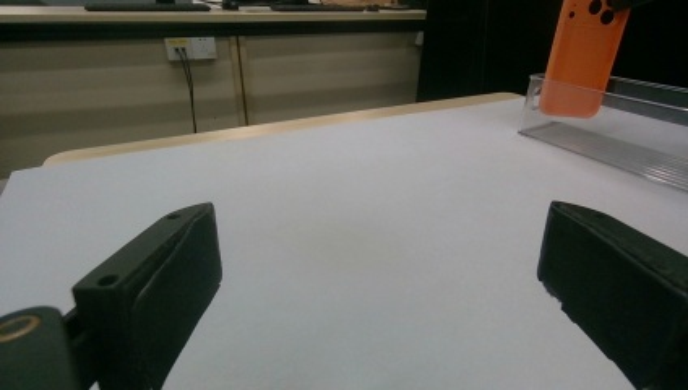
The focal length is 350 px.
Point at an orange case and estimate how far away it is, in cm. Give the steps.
Pixel: (591, 26)
Edges: (552, 49), (611, 67)
Apparent size = √((611 - 552)² + (67 - 49)²) = 62 px
Real size ≈ 7.2 cm
Distance = focal length · real size / apparent size = 350 · 7.2 / 62 = 40.6 cm
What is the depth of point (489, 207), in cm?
29.6
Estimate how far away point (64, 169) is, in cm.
33.5
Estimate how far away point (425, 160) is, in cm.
37.5
